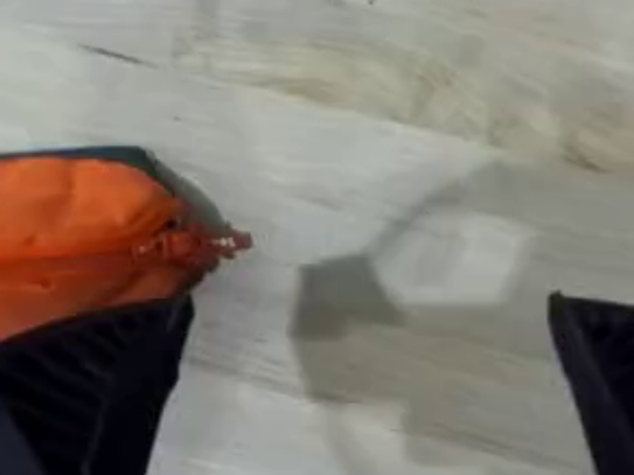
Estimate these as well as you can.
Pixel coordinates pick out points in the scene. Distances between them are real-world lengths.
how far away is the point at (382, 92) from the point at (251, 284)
About 10.8 cm.
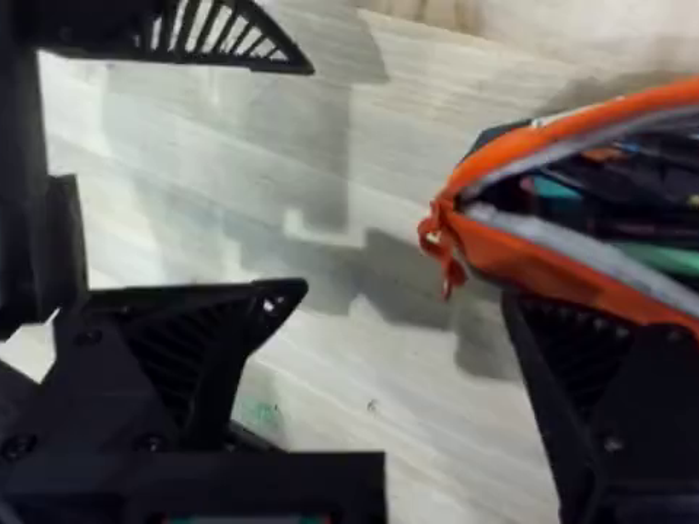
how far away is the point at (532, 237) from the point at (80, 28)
About 18.1 cm.
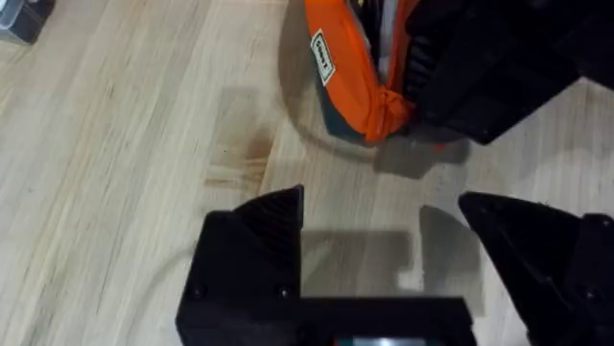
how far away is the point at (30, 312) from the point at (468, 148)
About 36.3 cm.
